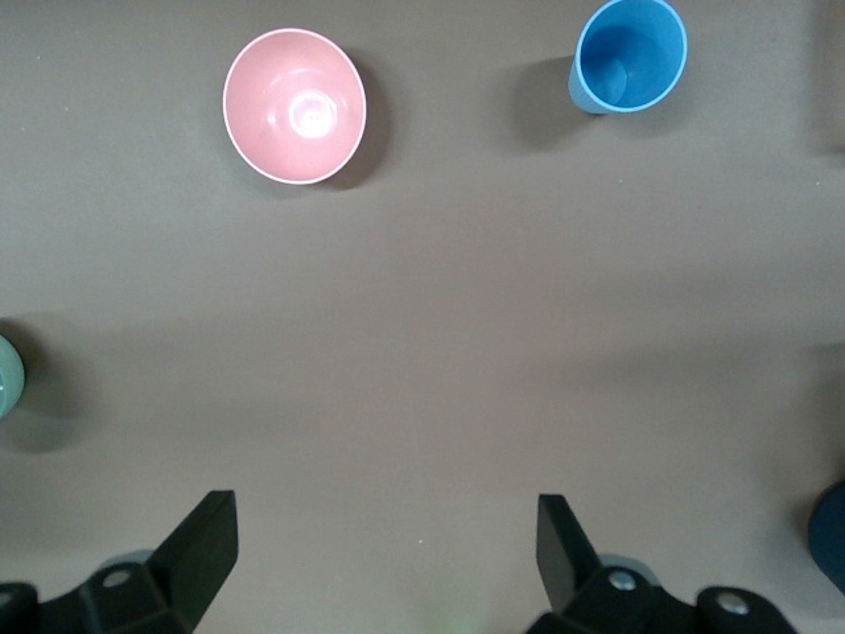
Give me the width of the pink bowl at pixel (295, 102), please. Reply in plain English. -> Width-wise, the pink bowl at pixel (295, 102) comes in at 0.133 m.
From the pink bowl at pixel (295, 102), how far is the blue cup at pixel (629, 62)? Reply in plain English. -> The blue cup at pixel (629, 62) lies at a distance from the pink bowl at pixel (295, 102) of about 0.323 m.
